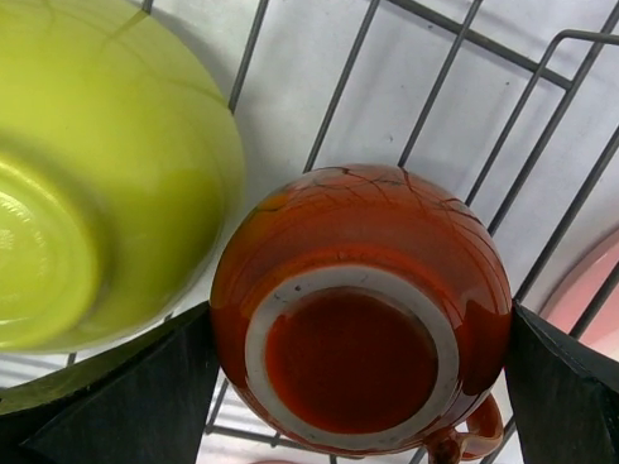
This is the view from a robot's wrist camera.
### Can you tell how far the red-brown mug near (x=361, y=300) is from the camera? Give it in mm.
109 millimeters

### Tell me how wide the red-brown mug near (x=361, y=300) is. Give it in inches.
2.9 inches

